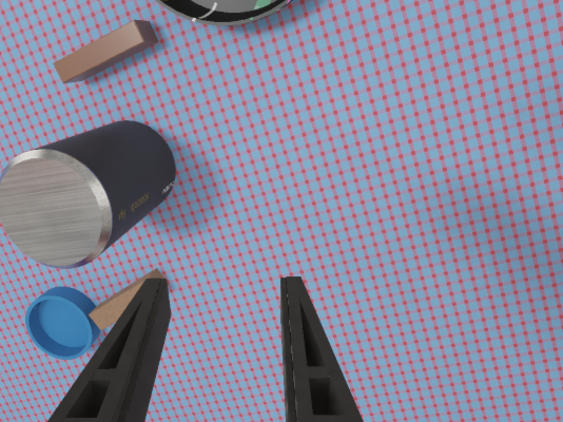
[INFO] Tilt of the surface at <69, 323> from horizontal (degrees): 0 deg
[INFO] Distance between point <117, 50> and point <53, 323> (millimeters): 263mm
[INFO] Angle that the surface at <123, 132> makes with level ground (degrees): 90 deg
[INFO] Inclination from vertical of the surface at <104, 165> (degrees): 0 deg
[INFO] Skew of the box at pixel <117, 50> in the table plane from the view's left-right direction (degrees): 23 deg
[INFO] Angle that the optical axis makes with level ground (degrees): 68 deg
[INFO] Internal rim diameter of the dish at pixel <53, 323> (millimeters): 57mm
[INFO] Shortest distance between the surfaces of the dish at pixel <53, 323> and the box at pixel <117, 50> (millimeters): 185mm
